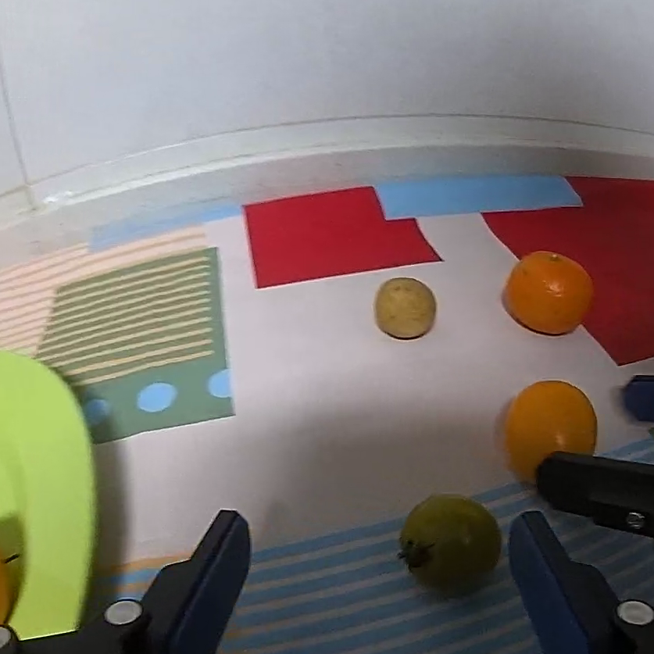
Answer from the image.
Side to side, the width of the dull yellow fruit near (405,307) is about 28 mm.
The depth of the patterned mat near (354,411) is 186 mm.
A grasp on the green guava near (449,542) requires a jaw opening of about 28 mm.
Checking the lime plate near (26,427) against the green guava near (449,542), the one with less depth is the green guava.
